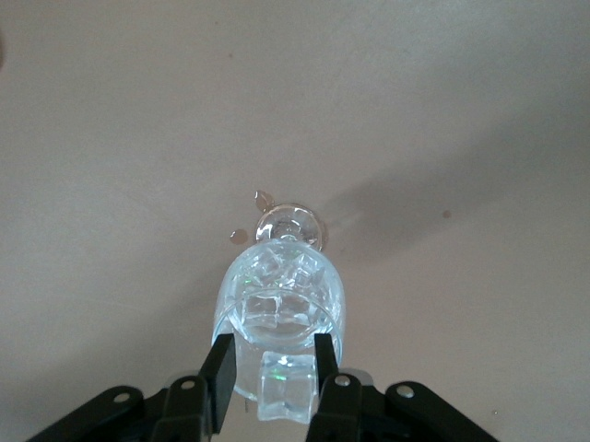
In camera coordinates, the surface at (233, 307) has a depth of 0.177 meters.
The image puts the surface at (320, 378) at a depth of 0.124 meters.
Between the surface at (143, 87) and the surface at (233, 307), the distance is 0.255 meters.
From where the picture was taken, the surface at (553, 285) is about 0.369 meters away.
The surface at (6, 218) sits 0.365 meters from the camera.
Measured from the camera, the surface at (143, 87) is 0.332 meters away.
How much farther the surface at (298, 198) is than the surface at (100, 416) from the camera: 0.256 meters.
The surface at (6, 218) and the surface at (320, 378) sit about 0.396 meters from each other.
